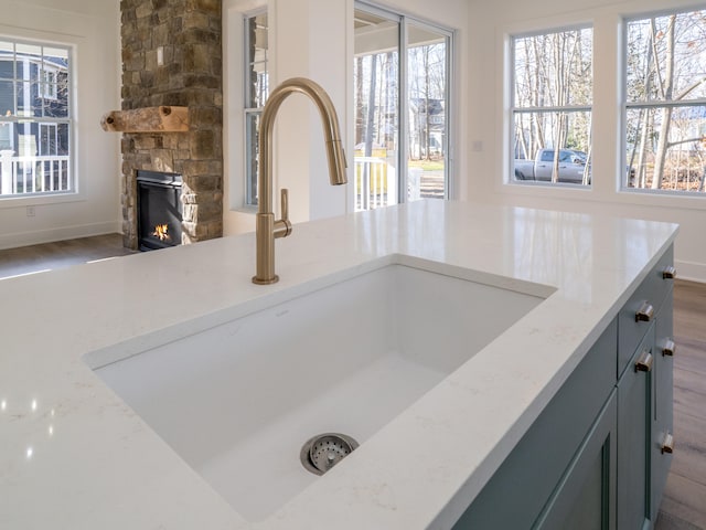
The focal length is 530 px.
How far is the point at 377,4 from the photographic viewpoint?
4.43 m

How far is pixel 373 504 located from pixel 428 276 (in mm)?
837

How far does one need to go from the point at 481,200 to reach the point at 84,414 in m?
5.38

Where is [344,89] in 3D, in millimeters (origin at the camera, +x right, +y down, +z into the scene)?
(-66, -1398, 4207)

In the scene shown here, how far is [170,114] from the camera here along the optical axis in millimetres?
4594

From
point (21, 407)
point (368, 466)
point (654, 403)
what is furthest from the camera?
point (654, 403)

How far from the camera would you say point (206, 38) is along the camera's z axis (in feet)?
15.3

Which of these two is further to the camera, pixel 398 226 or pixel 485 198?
pixel 485 198

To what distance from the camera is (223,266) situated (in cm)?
117

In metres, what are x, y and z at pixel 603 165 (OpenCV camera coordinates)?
(2.26, -0.90, 4.74)

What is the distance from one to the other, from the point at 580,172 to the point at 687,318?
198 cm

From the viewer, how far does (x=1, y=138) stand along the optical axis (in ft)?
18.8

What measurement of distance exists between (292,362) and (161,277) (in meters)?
0.33

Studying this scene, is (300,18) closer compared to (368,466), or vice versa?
(368,466)

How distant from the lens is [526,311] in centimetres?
108

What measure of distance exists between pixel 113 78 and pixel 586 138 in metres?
5.38

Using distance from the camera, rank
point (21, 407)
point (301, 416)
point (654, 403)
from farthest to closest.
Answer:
point (654, 403) > point (301, 416) > point (21, 407)

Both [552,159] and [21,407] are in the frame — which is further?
[552,159]

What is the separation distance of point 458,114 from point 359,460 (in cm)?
547

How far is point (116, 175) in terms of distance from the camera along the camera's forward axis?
659 cm

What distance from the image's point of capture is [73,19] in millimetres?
5918

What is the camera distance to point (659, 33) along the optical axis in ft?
14.5

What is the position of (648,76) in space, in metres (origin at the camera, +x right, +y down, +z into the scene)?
(2.53, -1.62, 4.52)
